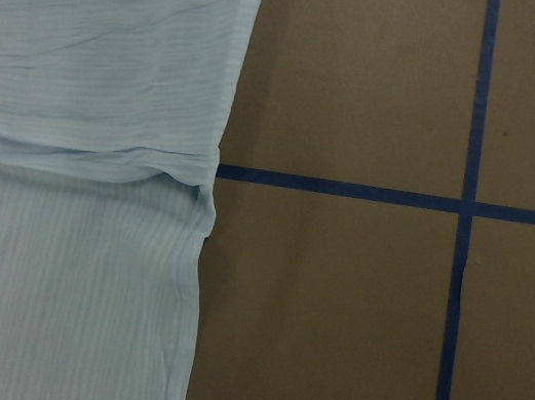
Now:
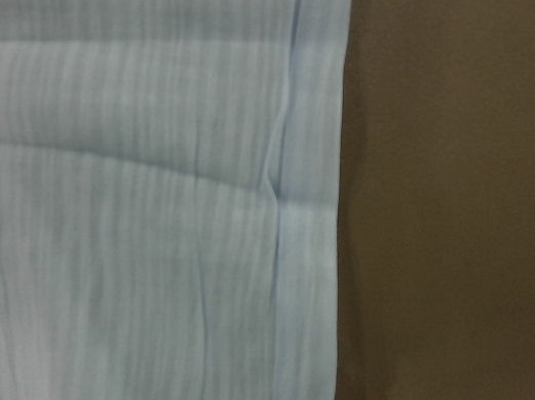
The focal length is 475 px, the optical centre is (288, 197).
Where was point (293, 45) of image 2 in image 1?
out of view
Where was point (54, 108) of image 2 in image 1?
out of view
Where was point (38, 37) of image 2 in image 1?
out of view
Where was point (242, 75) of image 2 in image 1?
out of view
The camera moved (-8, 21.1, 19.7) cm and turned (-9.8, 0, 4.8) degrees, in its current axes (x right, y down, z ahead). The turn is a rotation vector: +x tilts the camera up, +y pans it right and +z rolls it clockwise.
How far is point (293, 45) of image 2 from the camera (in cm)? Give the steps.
Match in image 1: out of view, so can't triangulate
Depth by eye ≈ 13.8 cm
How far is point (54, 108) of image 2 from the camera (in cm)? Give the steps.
Match in image 1: out of view, so can't triangulate
Depth by eye ≈ 13.4 cm
